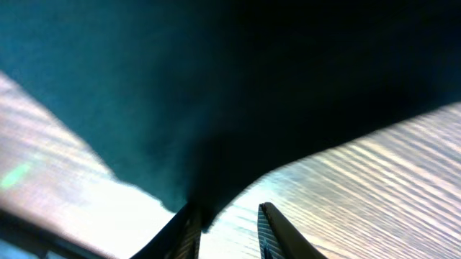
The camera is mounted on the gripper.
> Camera view: the dark fabric @ [207, 89] left or right of the gripper?
[A] left [B] right
A
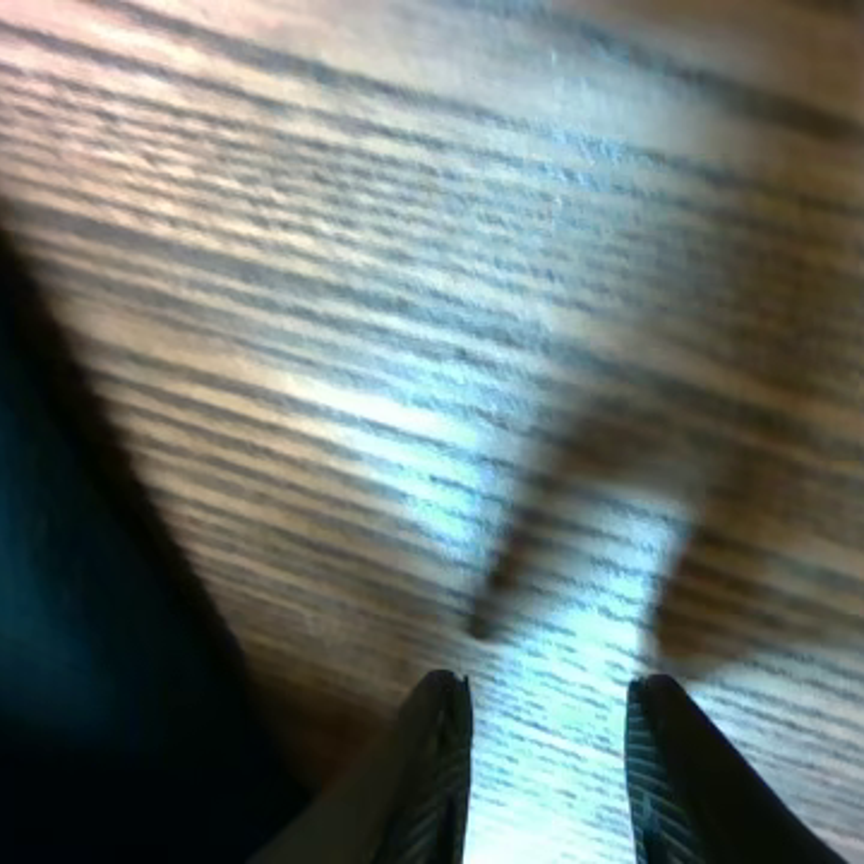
> Camera view: the dark fabric @ [20, 728] left or right of the gripper?
[A] right [B] left
B
